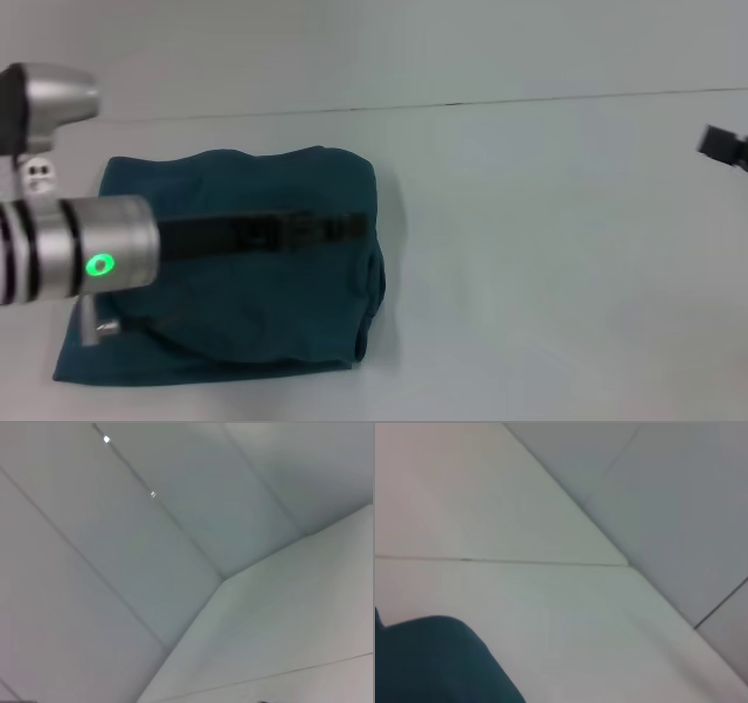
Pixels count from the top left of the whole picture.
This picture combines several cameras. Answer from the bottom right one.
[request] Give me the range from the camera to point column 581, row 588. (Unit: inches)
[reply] roughly 23.3 inches
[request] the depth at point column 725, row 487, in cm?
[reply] roughly 75.9 centimeters
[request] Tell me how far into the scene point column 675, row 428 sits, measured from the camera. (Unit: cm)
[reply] roughly 82.1 centimeters
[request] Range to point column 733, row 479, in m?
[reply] roughly 0.751 meters
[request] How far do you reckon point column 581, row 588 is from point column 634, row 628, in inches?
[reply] roughly 4.2 inches
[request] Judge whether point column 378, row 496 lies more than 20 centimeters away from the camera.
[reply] yes
